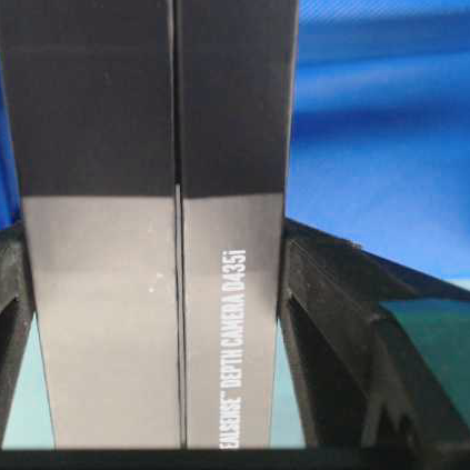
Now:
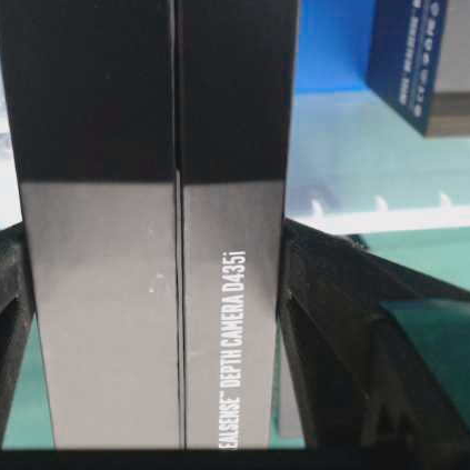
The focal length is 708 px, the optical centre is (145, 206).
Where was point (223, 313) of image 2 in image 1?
moved
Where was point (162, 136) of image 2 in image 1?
moved
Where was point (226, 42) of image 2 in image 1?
moved
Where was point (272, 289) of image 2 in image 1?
moved
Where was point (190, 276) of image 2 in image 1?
moved
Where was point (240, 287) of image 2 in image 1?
moved
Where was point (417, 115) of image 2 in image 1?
out of view
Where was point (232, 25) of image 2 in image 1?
moved
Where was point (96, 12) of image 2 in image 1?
moved
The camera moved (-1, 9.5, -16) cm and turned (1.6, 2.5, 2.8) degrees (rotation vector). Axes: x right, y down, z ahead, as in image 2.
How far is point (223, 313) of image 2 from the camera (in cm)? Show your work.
Match in image 1: it moved, so can't triangulate
Depth ≈ 15.4 cm
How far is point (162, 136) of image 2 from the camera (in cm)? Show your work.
Match in image 1: it moved, so can't triangulate
Depth ≈ 13.7 cm
